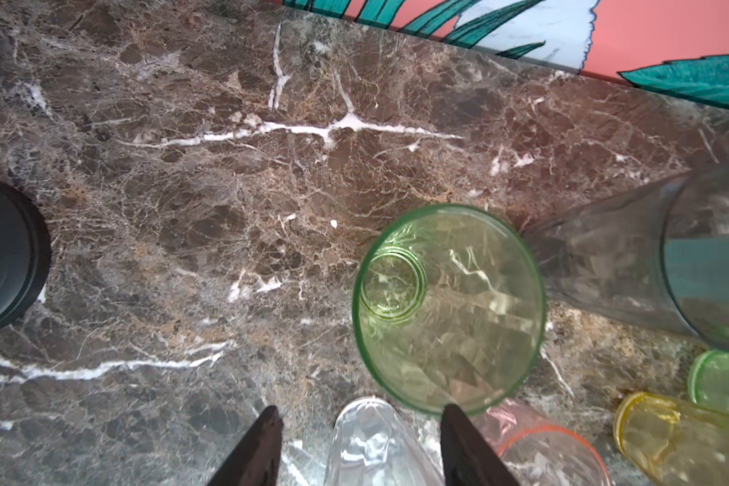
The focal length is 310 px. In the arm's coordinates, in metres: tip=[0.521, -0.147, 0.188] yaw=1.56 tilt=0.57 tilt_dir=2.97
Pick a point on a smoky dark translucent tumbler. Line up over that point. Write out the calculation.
Smoky dark translucent tumbler: at (639, 271)
Where the gripper would land: (335, 330)
Offset right in the image ≈ 0.142 m
Offset up in the image ≈ 0.044 m
Image right, in the arm's axes = (cos(yaw), sin(yaw)) = (cos(1.56), sin(1.56)) = (0.011, 1.000)
Image up, in the arm's axes = (-sin(yaw), cos(yaw)) = (-1.000, 0.011)
Move = offset right × image right + offset up × image up = 0.142 × (0.011, 1.000) + 0.044 × (-1.000, 0.011) = (-0.042, 0.142) m
New position = tip + move = (0.521, -0.147) + (-0.042, 0.142) = (0.479, -0.005) m
Distance to move = √((-0.042)² + 0.142²) = 0.148 m
Lined up already (within 0.02 m)? 0.148 ≥ 0.02, so no
